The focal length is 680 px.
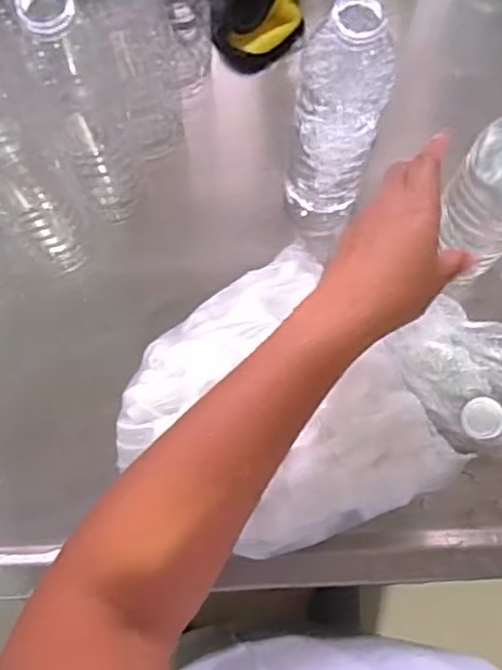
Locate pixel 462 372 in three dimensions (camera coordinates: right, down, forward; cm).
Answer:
(16.1, 3.1, 52.1)

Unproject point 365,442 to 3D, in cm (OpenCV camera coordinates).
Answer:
(7.8, 7.5, 46.0)

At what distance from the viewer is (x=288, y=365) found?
14.25 inches

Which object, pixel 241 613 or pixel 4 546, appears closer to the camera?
pixel 4 546

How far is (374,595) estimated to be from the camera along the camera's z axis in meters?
1.297

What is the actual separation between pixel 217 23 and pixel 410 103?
26.3 centimetres

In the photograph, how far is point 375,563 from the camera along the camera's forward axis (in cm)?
50.0

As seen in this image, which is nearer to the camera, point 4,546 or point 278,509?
point 278,509

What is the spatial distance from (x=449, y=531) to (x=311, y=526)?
0.123m

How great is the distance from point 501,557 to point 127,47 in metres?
0.461

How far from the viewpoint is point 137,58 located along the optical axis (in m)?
0.525

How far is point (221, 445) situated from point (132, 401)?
0.130 meters

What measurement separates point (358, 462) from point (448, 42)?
1.642 ft

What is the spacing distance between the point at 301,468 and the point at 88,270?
255 millimetres

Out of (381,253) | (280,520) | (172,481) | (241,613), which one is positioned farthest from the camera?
(241,613)

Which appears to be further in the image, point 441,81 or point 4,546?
point 441,81

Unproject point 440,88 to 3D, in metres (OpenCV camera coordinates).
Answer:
(0.209, -0.265, 0.793)

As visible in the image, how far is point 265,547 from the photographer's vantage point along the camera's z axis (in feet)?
1.469

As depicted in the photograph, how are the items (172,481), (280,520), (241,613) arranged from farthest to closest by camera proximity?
(241,613) > (280,520) > (172,481)

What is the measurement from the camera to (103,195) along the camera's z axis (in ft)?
1.848

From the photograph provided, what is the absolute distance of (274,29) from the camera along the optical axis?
63.0 cm

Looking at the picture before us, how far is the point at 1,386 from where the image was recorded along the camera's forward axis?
58.2 centimetres

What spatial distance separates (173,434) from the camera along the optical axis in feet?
1.175
